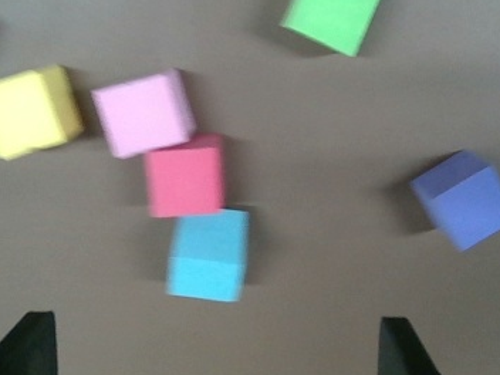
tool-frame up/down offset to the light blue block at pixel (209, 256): 6.8 cm down
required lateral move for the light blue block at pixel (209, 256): left
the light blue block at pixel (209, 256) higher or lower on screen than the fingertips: higher
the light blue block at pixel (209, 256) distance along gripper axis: 30.5 cm
